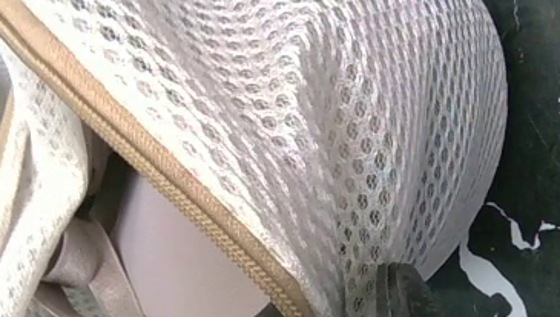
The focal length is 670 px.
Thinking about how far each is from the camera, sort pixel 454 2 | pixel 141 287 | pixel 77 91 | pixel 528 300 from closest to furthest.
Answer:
1. pixel 77 91
2. pixel 454 2
3. pixel 141 287
4. pixel 528 300

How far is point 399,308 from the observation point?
0.107m

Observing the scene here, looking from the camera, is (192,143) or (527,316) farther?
(527,316)

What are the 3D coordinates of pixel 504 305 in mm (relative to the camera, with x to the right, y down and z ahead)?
(82, 54, 231)

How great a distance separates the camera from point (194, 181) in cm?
10.5

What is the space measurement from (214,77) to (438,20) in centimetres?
7.6

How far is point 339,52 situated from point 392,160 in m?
0.025

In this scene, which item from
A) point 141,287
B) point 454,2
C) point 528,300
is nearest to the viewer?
point 454,2

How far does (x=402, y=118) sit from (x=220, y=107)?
50 mm

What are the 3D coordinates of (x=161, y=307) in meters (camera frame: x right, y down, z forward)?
(-0.034, 0.043, 0.199)

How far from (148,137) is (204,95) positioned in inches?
0.49

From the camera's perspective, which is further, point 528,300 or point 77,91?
point 528,300

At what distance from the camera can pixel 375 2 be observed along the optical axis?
0.498 feet

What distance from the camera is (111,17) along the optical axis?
10.8 cm

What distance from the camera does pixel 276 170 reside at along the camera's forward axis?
0.115 metres

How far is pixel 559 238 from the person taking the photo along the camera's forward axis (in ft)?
0.708

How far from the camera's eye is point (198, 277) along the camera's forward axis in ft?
0.630

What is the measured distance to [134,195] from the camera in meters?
0.211

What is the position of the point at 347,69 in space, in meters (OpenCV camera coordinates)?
(0.014, -0.018, 0.136)

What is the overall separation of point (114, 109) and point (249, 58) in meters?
0.029

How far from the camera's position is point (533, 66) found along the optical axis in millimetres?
216
